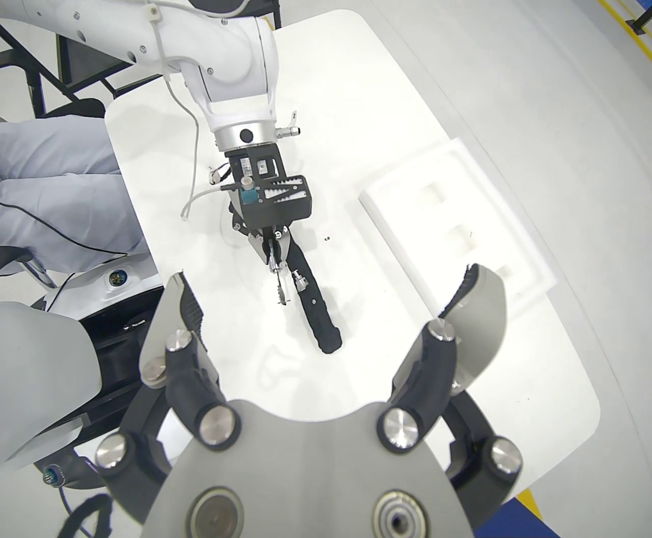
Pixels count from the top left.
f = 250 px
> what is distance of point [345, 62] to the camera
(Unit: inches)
19.1 inches.
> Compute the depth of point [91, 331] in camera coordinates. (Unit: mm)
663 millimeters, roughly.
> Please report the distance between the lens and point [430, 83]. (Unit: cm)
It's about 115.4 centimeters away.
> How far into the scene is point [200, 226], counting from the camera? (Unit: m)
About 0.432 meters.
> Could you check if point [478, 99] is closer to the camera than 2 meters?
Yes
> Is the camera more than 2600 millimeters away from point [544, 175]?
No
